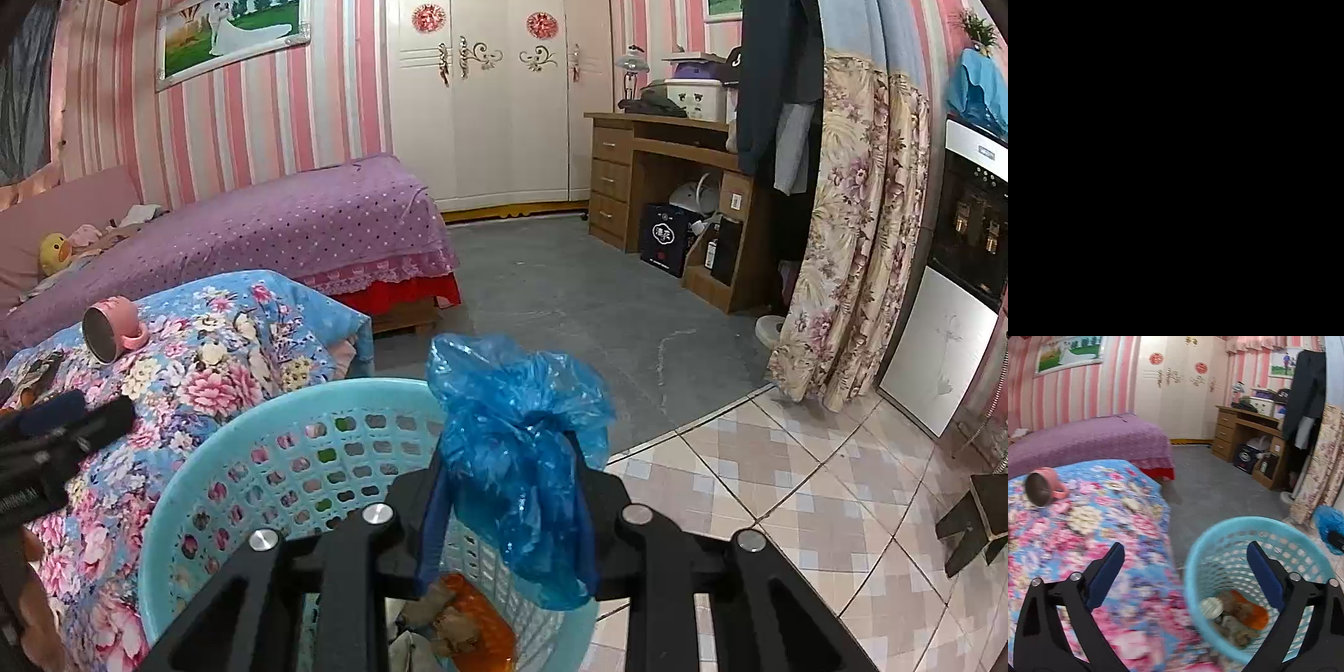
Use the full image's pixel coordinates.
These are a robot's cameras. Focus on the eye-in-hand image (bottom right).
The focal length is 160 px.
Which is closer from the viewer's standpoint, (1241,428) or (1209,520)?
(1209,520)

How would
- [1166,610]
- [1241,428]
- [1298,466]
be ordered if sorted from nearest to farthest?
1. [1166,610]
2. [1298,466]
3. [1241,428]

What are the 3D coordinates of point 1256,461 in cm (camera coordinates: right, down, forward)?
(92.4, -49.4, 162.5)

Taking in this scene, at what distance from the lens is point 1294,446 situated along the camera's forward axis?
3.855 feet

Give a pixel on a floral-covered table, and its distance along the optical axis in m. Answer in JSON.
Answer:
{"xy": [1081, 530], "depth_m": 0.212}

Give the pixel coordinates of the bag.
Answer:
(1334, 525)

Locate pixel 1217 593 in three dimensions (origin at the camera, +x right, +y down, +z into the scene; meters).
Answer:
(0.102, 0.228, 0.349)

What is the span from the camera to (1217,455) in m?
2.151

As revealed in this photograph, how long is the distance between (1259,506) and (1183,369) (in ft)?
7.293

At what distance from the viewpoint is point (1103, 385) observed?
1.921m

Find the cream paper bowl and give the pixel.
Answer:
(1212,606)

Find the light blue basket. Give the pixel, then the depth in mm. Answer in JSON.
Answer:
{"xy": [1211, 535], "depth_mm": 222}

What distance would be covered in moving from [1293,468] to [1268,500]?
0.533 m

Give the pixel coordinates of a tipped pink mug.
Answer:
(1042, 488)

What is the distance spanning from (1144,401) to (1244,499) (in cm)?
186.8

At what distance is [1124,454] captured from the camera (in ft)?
3.032

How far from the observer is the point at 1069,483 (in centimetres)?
31.1

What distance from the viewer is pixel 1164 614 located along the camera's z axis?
132mm

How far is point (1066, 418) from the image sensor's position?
6.432ft

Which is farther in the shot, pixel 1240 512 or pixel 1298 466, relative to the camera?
pixel 1298 466

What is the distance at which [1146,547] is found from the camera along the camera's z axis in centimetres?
20.4

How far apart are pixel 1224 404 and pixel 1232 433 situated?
1102mm
